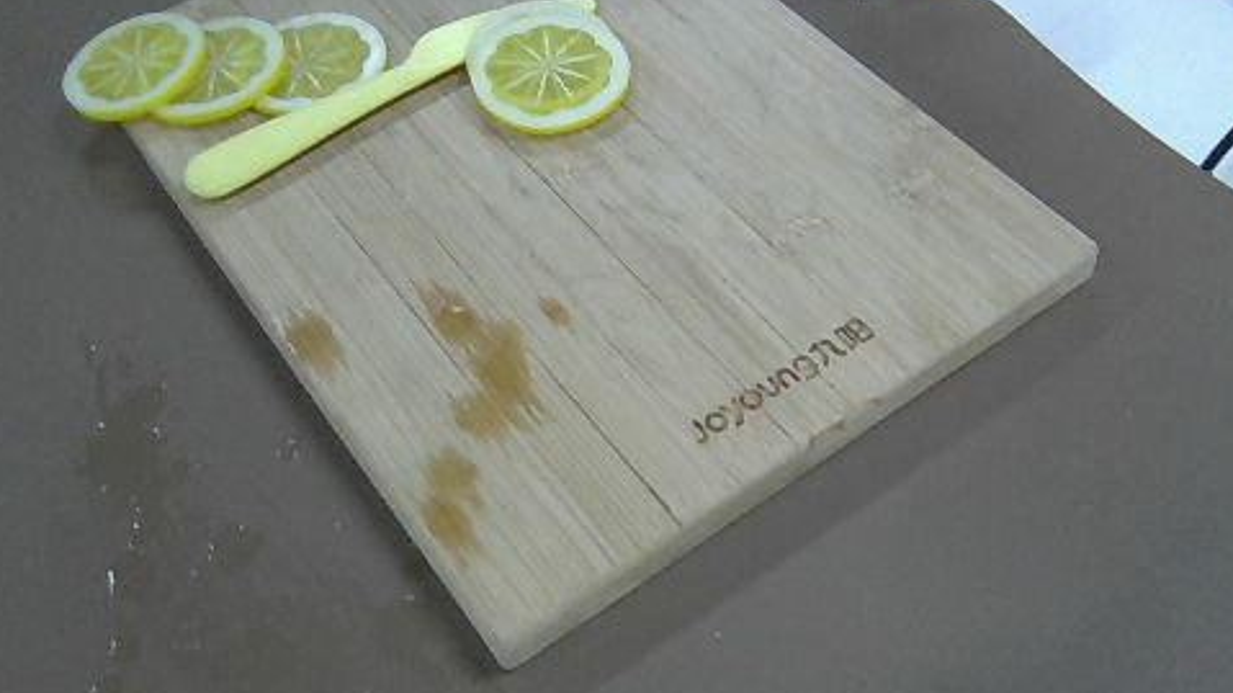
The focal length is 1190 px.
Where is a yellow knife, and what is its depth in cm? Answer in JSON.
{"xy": [274, 142], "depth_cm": 43.3}
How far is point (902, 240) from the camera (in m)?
0.40
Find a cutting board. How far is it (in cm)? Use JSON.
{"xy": [575, 346], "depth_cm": 38.5}
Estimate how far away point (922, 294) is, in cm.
39.0
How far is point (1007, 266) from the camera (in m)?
0.40
